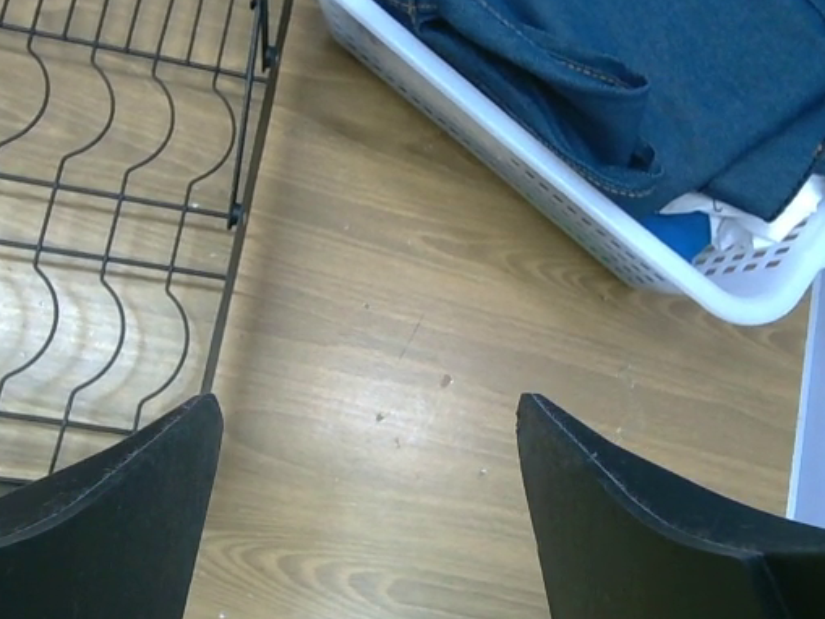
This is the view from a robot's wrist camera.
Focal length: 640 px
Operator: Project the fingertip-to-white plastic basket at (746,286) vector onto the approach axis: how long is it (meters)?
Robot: Approximately 0.153 meters
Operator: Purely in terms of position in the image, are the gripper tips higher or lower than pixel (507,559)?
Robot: Higher
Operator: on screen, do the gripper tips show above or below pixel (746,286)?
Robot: Below
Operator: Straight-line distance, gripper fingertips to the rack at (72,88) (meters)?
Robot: Approximately 0.344 meters
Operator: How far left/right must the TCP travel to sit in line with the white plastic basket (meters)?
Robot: Right by 0.198 meters
